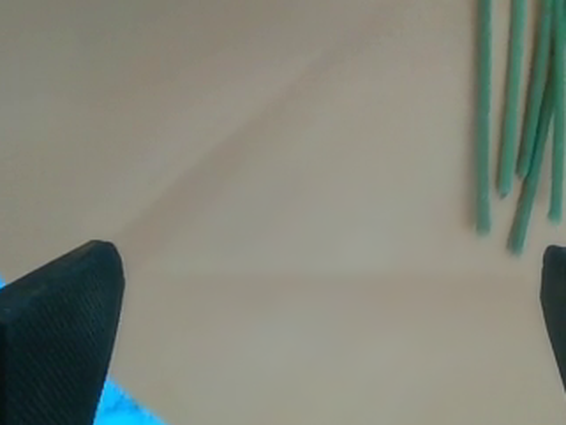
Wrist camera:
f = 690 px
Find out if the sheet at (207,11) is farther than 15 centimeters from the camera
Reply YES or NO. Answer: YES
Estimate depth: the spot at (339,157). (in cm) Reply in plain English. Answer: 27.9 centimeters, roughly.
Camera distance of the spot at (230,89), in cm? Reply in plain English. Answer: Its depth is about 26.1 centimeters.
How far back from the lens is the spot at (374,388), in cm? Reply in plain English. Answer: I'd estimate 30.3 centimeters.
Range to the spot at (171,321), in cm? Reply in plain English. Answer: Looks like 26.9 centimeters.
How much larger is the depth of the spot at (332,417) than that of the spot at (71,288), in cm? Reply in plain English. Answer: Estimated 17.3 centimeters.
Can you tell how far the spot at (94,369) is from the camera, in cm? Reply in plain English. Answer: About 13.7 centimeters.
